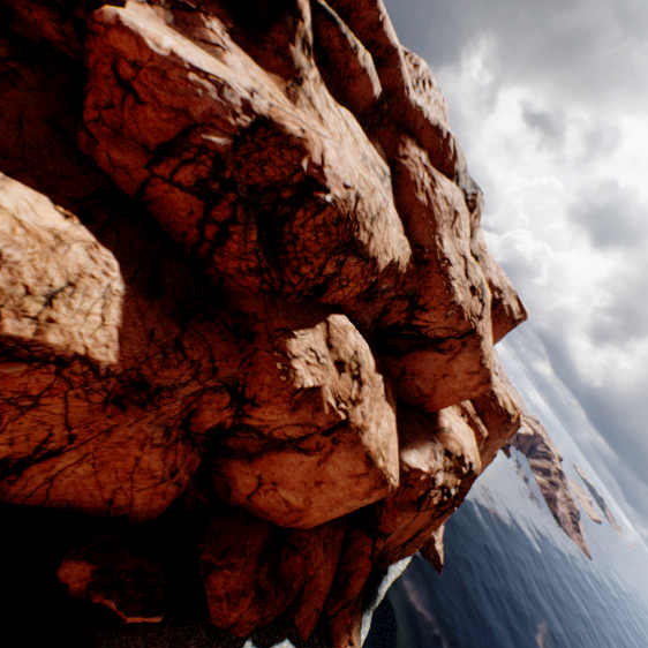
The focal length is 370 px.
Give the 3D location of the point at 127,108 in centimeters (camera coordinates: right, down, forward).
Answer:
(-867, -953, 1704)

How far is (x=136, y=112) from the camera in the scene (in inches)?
670

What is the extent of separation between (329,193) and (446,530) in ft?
191

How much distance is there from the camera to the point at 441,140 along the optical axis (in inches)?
1218

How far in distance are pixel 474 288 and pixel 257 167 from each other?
871 inches

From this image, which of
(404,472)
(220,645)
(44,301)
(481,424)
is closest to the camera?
(44,301)

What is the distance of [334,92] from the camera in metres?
25.3

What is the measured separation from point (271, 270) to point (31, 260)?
1019 cm

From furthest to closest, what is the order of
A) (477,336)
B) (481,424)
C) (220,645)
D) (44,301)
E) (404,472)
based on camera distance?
1. (481,424)
2. (477,336)
3. (404,472)
4. (220,645)
5. (44,301)

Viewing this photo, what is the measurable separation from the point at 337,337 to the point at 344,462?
331 inches

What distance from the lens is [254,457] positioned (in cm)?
2425

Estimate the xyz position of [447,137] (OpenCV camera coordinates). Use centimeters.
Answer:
(1057, -1575, 3113)

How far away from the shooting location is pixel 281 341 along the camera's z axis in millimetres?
20793

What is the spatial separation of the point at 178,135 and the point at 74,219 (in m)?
5.91

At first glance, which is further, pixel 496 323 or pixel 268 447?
pixel 496 323

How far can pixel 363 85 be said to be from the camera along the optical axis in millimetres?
26289

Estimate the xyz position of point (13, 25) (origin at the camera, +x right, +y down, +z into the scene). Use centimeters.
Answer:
(-1301, -1252, 1647)

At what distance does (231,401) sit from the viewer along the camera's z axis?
67.9 ft

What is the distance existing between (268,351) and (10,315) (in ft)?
35.3

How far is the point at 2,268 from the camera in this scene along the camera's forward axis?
12.2 meters

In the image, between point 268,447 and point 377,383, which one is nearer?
point 268,447

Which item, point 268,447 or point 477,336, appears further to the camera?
point 477,336

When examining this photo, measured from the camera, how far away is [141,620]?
732 inches
